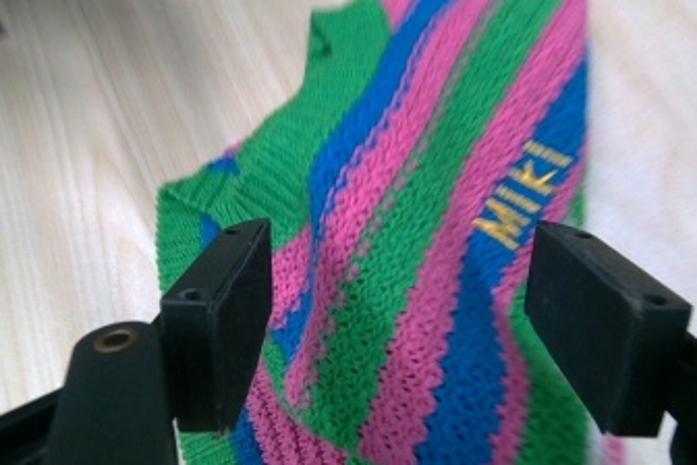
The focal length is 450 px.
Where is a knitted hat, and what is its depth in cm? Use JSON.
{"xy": [397, 279], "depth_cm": 13.5}
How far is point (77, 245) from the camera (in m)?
0.173
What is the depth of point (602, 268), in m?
0.075
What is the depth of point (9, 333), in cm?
16.6
